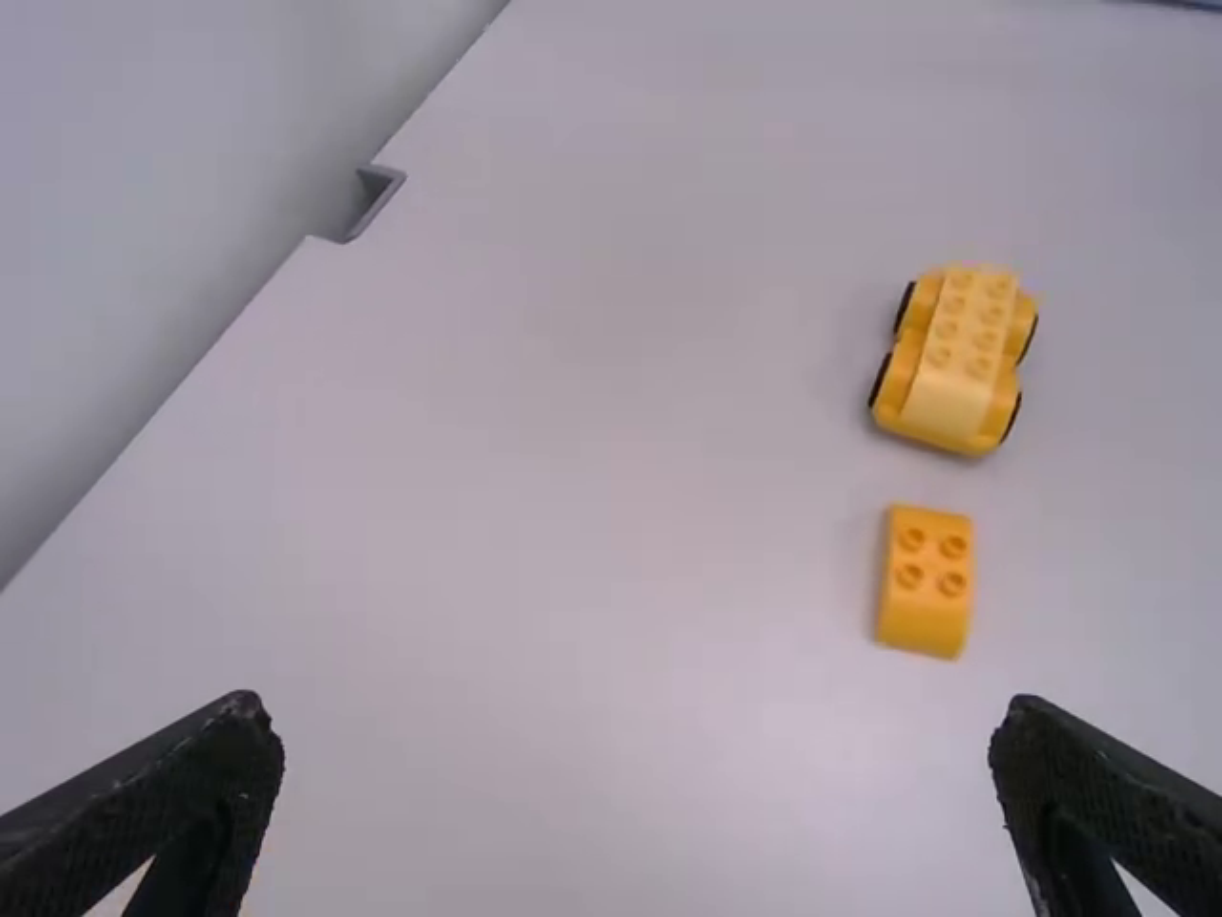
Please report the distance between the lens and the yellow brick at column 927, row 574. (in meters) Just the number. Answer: 0.293
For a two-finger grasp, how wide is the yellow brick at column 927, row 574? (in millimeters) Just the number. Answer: 33
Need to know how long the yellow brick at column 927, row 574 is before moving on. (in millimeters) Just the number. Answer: 57
